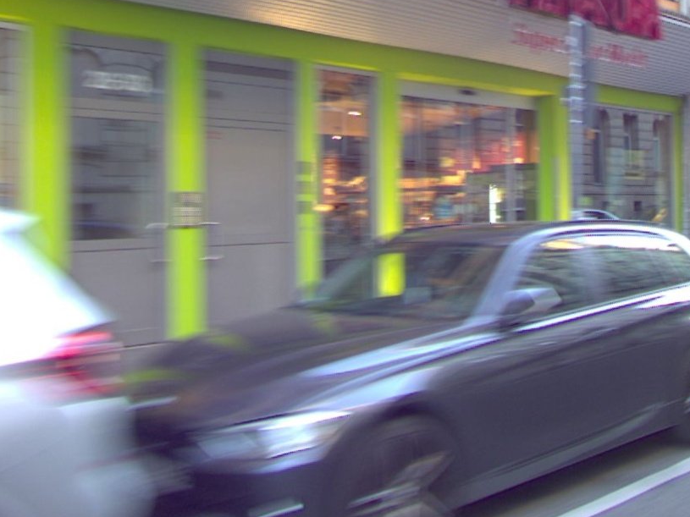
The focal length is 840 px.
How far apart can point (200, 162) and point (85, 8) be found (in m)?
1.86

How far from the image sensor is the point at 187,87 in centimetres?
839

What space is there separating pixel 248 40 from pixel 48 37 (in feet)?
7.36

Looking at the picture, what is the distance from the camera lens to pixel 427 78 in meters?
11.2

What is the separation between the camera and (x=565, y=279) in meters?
5.13

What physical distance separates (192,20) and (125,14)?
0.76m

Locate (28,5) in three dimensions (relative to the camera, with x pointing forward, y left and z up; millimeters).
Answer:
(7212, 2820, 2160)

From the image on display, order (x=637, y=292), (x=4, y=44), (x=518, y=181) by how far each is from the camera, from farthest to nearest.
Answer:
(x=518, y=181) → (x=4, y=44) → (x=637, y=292)

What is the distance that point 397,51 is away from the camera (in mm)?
10421

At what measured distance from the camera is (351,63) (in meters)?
9.94

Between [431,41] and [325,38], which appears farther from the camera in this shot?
[431,41]

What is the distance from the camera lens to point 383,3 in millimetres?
9035

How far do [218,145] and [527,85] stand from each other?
555 centimetres

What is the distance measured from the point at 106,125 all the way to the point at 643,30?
7086mm

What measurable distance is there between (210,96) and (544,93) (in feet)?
20.9

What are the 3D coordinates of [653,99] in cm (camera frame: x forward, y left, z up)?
(1481, -540, 270)

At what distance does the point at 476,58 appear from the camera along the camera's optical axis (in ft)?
37.6

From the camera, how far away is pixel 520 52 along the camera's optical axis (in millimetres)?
11605

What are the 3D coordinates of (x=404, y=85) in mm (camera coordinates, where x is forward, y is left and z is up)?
(10981, -769, 2203)

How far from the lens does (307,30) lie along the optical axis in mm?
9390

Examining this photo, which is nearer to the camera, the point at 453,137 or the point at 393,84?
the point at 393,84

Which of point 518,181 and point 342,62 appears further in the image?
point 518,181

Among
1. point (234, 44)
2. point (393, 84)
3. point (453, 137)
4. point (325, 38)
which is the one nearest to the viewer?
point (234, 44)
